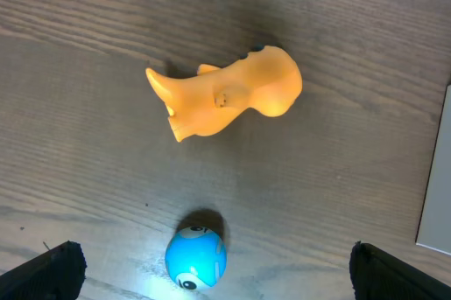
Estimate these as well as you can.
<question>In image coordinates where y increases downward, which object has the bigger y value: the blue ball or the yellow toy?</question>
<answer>The blue ball.</answer>
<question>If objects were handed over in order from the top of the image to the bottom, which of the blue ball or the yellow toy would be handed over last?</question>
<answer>The blue ball.</answer>
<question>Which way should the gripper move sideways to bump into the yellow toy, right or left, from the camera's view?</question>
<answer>Right.</answer>
